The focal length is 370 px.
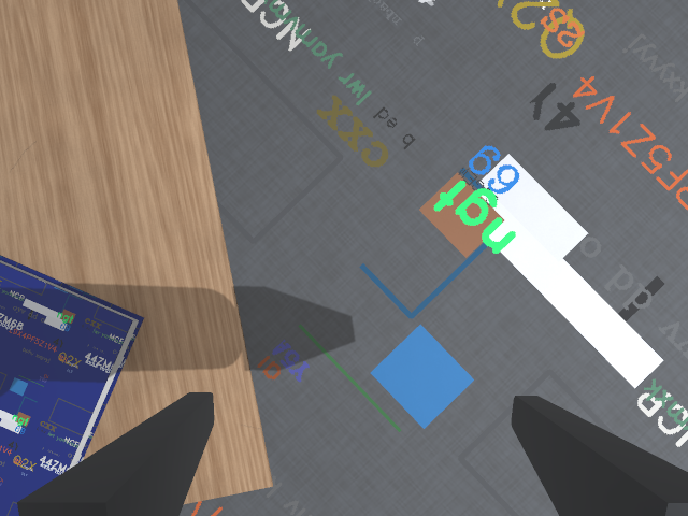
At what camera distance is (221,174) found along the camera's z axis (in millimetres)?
182

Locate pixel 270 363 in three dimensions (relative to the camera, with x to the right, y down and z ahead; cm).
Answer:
(-3.5, 5.1, 17.9)

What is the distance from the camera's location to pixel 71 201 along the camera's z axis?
7.16 inches

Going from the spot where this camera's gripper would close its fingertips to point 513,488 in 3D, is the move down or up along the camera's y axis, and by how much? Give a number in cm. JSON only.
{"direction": "down", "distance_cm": 6.3}

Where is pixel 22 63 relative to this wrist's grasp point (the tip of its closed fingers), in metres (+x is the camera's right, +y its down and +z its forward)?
(-0.165, -0.141, 0.072)

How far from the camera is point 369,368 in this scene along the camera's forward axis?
17.8cm

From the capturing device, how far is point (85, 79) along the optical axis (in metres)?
0.183

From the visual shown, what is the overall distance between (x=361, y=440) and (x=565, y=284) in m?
0.122

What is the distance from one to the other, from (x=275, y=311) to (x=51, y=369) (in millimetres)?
104

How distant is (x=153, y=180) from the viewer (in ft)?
0.595

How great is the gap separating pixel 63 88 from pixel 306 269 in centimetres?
14.9

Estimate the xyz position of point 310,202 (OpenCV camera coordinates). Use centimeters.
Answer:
(-1.6, -2.7, 18.1)

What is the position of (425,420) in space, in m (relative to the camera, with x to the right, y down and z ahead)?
(0.039, 0.077, 0.177)

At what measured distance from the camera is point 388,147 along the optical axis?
0.181m

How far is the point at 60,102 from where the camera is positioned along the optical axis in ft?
0.601

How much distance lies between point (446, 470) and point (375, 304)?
85mm

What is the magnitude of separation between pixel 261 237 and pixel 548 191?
0.140 m

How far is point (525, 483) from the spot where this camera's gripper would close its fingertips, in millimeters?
118

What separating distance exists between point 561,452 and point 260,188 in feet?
0.504

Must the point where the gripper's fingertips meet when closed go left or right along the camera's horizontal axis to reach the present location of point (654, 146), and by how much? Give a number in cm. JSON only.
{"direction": "right", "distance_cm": 14.3}

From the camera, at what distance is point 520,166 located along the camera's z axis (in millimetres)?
180

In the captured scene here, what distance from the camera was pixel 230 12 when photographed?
184 mm
